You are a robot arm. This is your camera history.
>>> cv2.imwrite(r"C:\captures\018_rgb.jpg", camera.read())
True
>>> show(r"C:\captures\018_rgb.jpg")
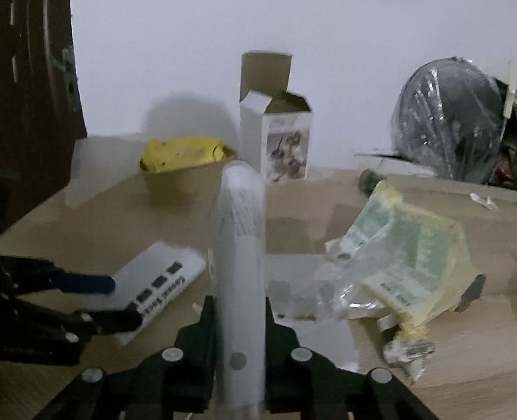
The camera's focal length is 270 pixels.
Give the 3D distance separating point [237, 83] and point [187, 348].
67 cm.
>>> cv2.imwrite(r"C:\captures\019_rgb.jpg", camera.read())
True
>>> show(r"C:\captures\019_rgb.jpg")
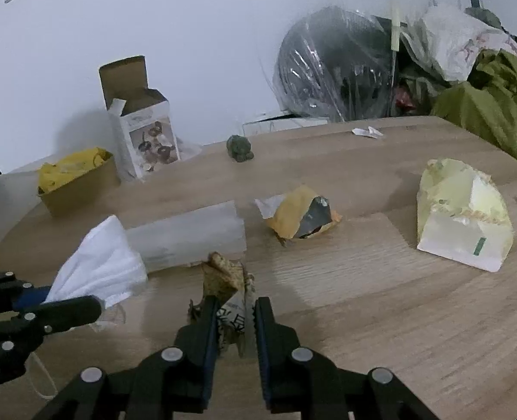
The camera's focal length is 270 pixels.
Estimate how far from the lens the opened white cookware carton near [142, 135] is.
41 cm.
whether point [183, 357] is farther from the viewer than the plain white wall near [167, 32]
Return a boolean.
False
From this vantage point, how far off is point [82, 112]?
57 cm.
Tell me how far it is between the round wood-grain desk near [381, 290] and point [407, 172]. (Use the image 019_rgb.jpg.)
22 cm.
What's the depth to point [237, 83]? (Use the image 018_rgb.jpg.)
63 cm.
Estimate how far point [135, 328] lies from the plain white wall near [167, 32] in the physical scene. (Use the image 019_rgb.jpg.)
72 cm.
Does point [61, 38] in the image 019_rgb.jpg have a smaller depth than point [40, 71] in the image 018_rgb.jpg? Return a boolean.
True
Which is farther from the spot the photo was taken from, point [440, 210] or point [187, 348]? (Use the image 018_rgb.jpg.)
Point [440, 210].
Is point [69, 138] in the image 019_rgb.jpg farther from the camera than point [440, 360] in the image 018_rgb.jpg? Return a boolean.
True
